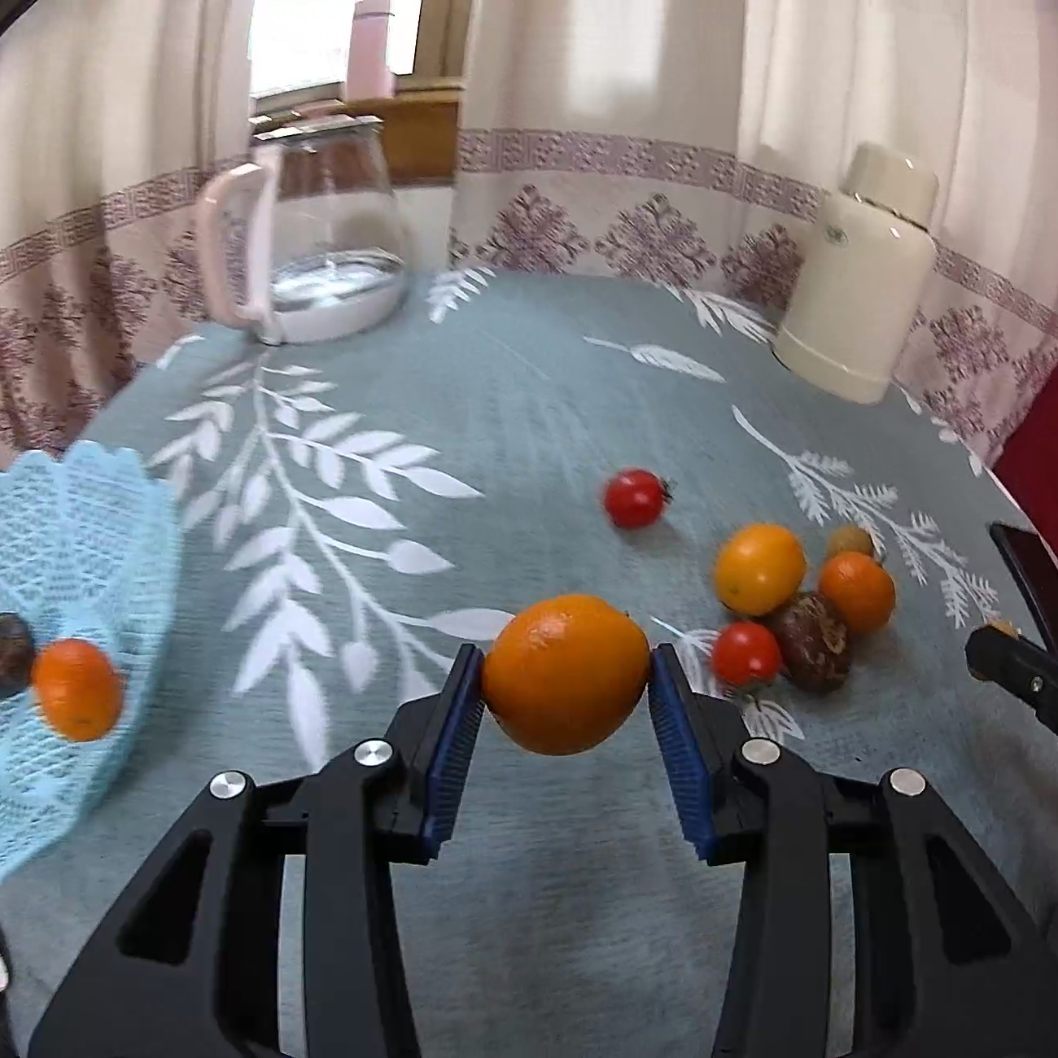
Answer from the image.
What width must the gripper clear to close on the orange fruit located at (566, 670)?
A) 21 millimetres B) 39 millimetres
B)

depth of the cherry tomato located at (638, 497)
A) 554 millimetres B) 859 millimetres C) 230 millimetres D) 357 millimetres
C)

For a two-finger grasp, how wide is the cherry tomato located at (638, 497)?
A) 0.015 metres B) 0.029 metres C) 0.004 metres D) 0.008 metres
B)

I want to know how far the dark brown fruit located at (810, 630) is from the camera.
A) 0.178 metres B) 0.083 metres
A)

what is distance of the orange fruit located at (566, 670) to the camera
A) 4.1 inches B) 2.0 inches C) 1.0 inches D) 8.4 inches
A)

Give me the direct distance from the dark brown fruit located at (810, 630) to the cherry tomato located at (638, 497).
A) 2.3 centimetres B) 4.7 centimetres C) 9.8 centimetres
C)

